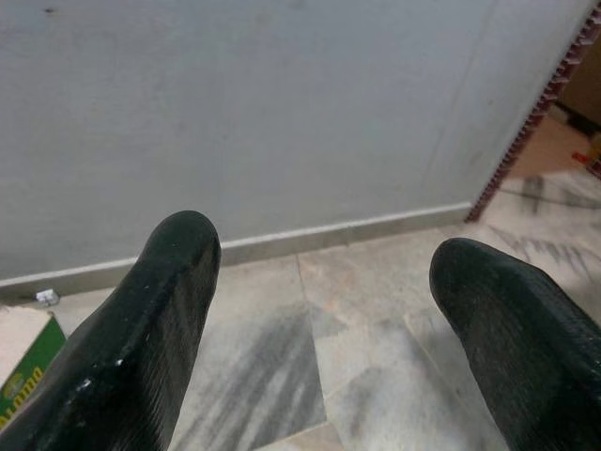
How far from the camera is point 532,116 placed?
3.728 ft

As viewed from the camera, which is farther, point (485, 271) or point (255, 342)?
point (255, 342)

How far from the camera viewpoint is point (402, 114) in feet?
3.20

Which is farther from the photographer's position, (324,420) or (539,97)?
(539,97)

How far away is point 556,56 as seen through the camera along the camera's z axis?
1028 millimetres

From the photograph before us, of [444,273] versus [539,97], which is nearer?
[444,273]

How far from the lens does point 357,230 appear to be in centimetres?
122.9

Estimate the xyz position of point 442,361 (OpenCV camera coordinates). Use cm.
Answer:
(36.6, 35.4, 100.1)

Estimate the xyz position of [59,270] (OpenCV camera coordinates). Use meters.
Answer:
(-0.595, 0.106, 0.928)

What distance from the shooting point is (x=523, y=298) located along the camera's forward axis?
0.230 feet

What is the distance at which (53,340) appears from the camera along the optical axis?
761mm

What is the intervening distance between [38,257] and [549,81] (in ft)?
4.60

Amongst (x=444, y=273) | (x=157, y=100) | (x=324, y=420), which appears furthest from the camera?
(x=324, y=420)

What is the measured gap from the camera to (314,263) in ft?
3.85

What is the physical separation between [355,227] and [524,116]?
1.999 ft

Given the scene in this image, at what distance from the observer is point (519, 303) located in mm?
70

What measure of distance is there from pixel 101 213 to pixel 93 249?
11.6 cm

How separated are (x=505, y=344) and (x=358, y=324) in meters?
1.01

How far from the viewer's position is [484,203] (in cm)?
136.7

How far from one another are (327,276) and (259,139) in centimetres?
47.1

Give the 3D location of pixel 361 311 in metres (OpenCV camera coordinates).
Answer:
(0.162, 0.239, 1.073)

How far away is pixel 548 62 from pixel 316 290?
896mm

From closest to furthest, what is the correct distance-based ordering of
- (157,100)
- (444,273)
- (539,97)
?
(444,273) < (157,100) < (539,97)
